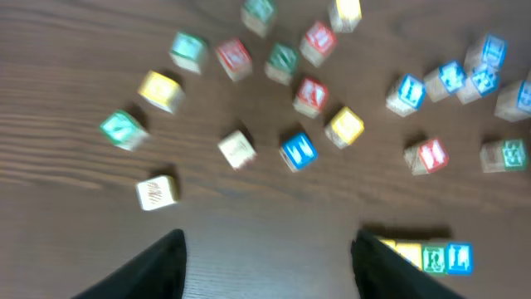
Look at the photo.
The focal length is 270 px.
right of the claw: the yellow block at [347, 124]? Return a boolean.
Answer: True
right of the claw: the red-edged block at [432, 153]? Return a boolean.
Answer: True
